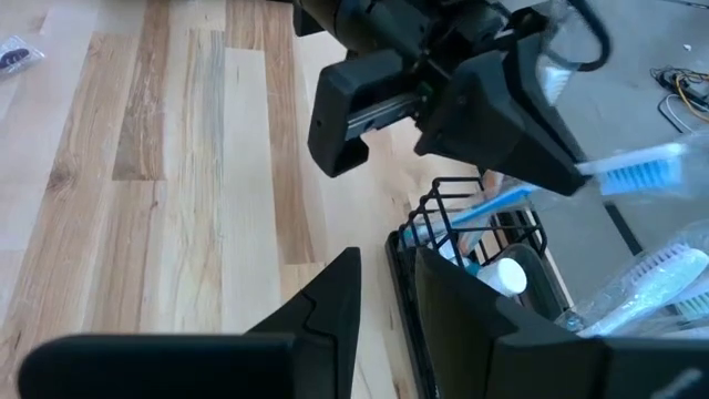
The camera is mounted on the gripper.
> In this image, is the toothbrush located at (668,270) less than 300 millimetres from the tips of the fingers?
yep
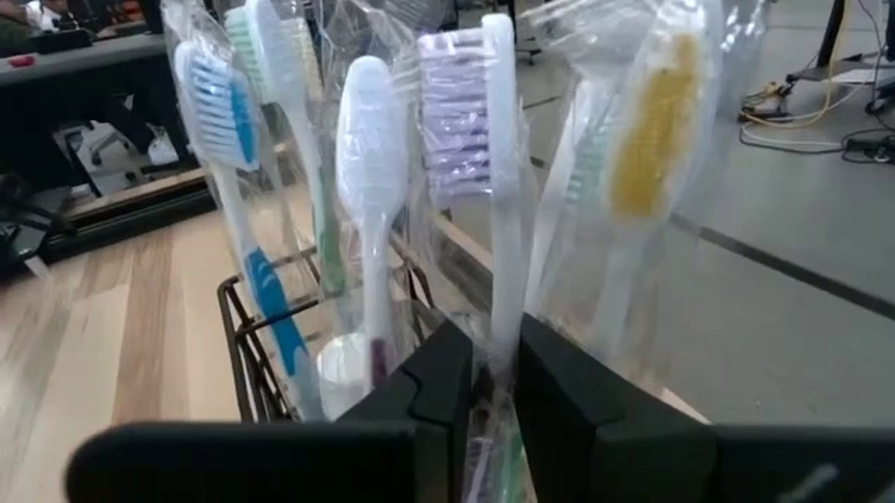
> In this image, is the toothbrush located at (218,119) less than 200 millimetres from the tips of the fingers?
yep
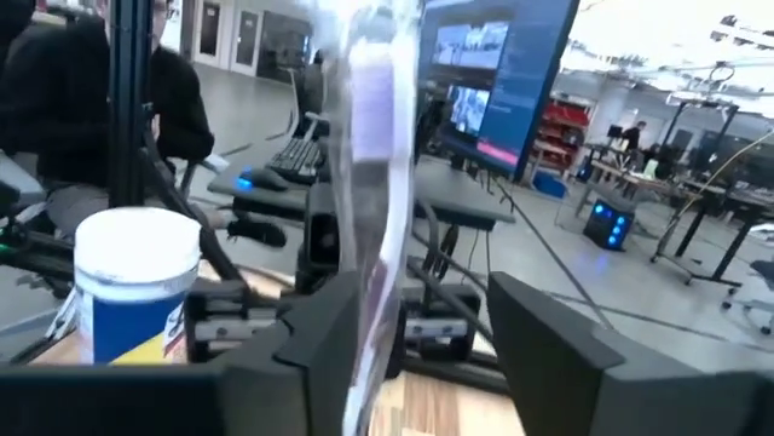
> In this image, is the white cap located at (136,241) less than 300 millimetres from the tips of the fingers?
nope
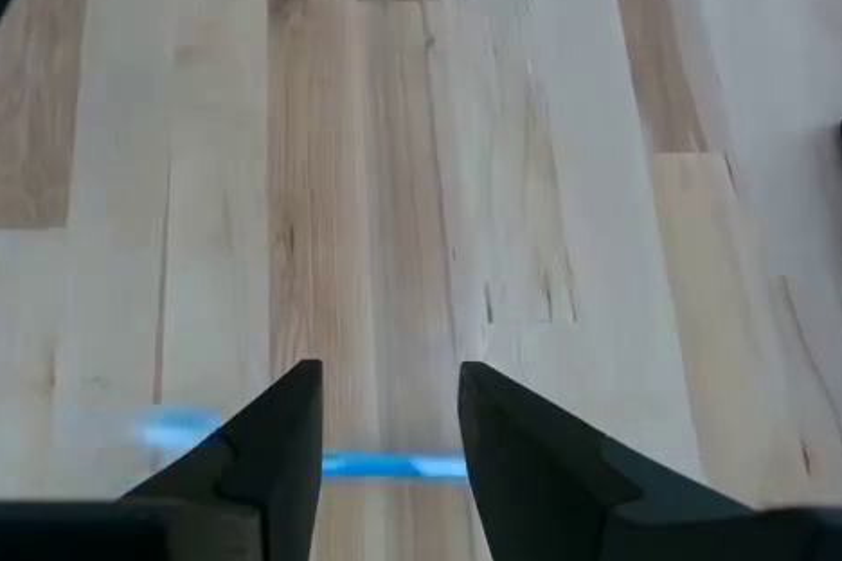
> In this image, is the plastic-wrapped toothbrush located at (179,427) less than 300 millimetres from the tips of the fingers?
yep
